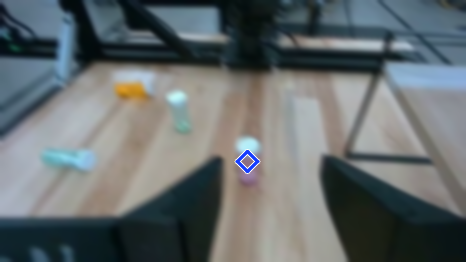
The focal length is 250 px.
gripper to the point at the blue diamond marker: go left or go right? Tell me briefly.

I'd say left.

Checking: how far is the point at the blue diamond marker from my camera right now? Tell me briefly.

Maybe 0.289m.

